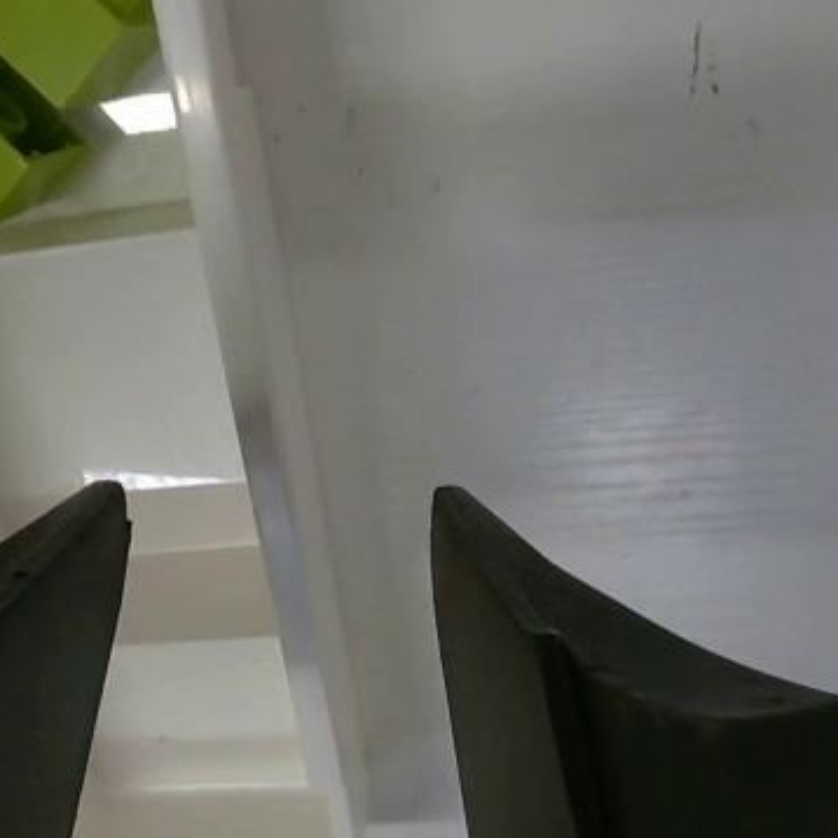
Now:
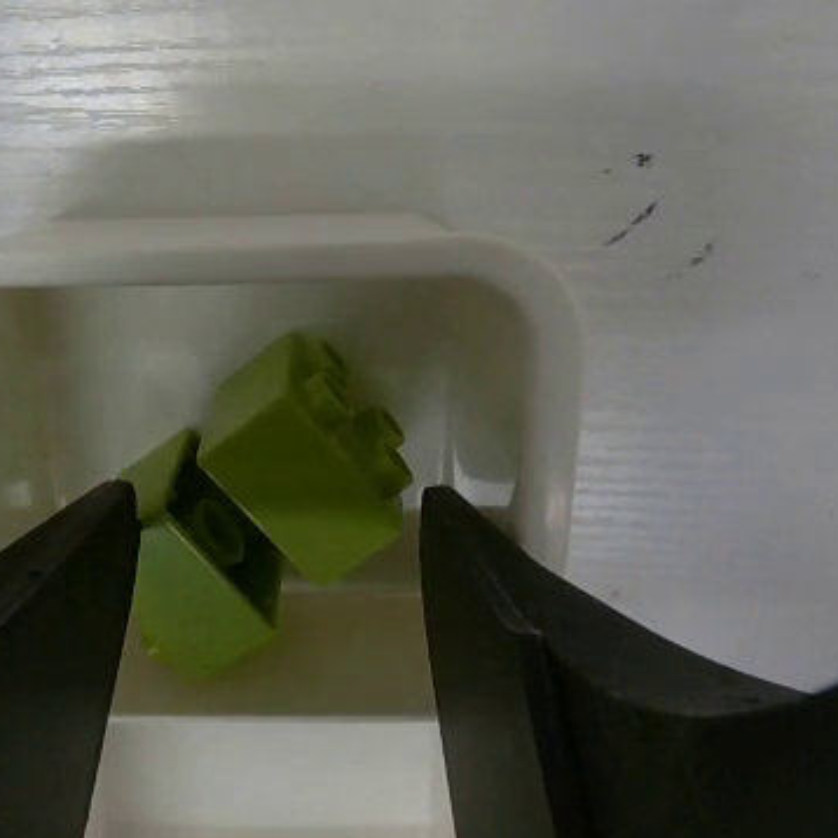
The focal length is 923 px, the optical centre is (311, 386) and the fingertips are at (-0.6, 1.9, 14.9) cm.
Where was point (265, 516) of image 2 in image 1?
[22, 56]
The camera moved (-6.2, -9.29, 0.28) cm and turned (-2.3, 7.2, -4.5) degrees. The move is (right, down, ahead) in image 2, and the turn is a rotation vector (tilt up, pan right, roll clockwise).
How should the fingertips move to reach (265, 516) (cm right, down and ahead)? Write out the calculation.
Match in image 1: (22, 56)
Lens distortion: small
Without the rotation = (22, 56) rotated by (2.3, -7.2, 4.5) degrees = (-86, -31)
Shift in y = -31 − 516 = -547 px
Pixels from centre = -31 − 386 = -417 px
Depth = (focal length × move down − pixels from centre × move ahead) / shift = (923 × (-9.29) − (-417) × 0.28) / (-547) = (-8574.67 − (-116.76)) / (-547) = -8457.91 / (-547) = 15.5 cm
Right of the camera = (x − centre x) × depth / focal length = (265 − 311) × 15.5 / 923 = -0.8 cm
Down from the camera = (y − centre y) × depth / focal length = (516 − 386) × 15.5 / 923 = 2.2 cm
From the fingertips = (right, down, depth) − fingertips = (-0.8, 2.2, 15.5) − (-0.6, 1.9, 14.9) = (-0.2, 0.3, 0.6) cm
Between the fingers? yes
